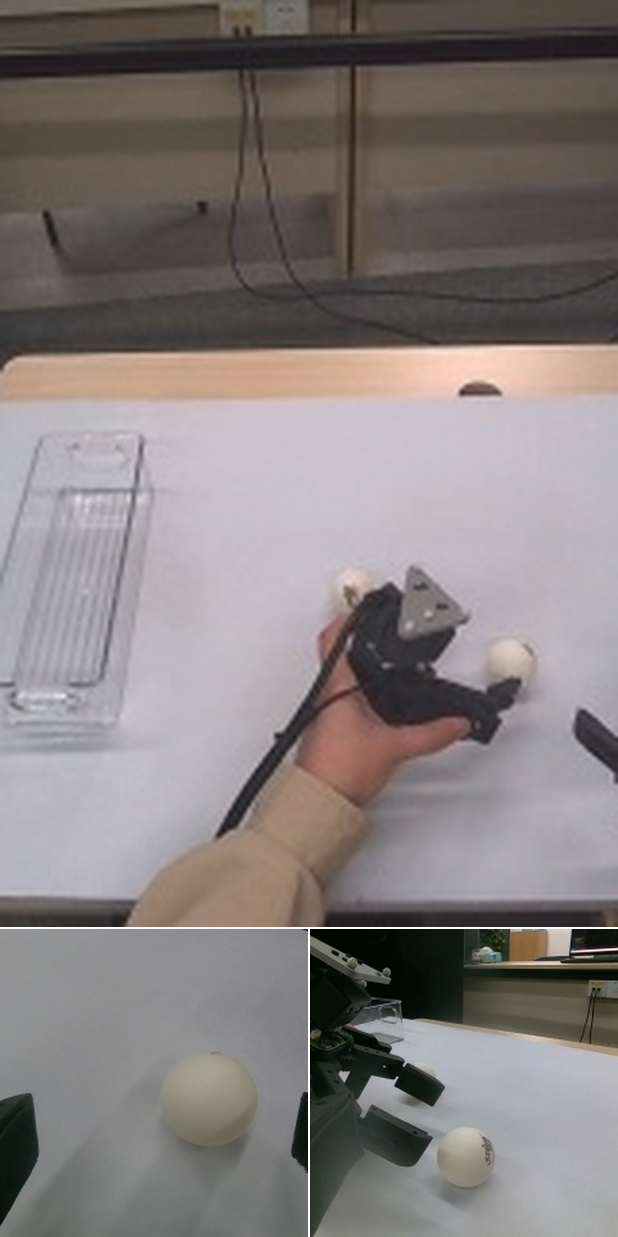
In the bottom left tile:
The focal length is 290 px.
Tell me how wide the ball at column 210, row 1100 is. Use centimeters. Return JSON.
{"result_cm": 3.8}
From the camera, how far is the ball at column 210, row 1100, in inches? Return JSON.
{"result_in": 4.3}
